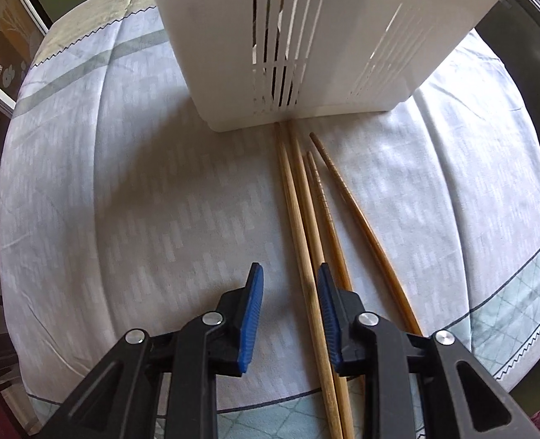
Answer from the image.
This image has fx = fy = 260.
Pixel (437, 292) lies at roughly 13.7 cm from the camera.
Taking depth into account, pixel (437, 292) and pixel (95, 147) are 25.6 cm apart.
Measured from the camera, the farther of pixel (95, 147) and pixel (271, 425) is pixel (95, 147).
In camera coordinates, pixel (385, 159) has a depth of 15.0 cm.
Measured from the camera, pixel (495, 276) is 14.0 cm away.
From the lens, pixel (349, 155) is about 14.9 cm away.
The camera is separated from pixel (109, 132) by 14.7 cm.
